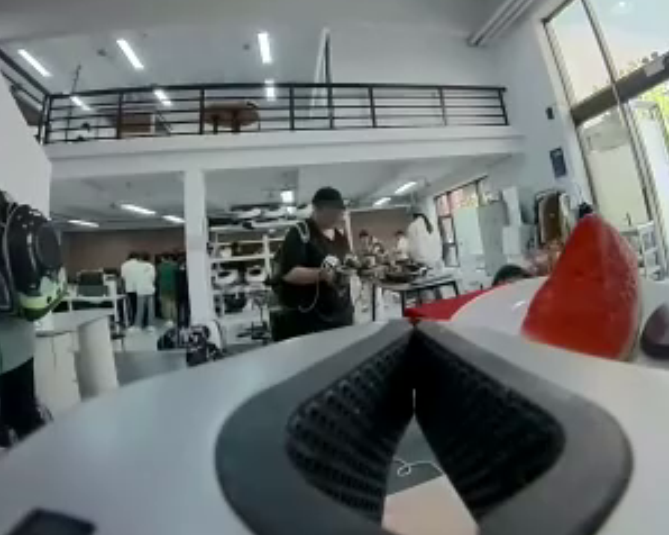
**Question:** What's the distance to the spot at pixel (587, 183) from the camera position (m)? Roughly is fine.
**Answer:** approximately 4.11 meters

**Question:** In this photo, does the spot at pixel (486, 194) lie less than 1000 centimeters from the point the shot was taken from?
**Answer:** yes

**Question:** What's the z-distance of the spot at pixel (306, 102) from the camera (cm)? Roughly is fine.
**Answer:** approximately 514 centimeters

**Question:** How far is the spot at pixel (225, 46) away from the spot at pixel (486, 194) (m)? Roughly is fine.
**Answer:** approximately 6.37 meters

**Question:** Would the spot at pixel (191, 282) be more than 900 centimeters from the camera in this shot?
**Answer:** no

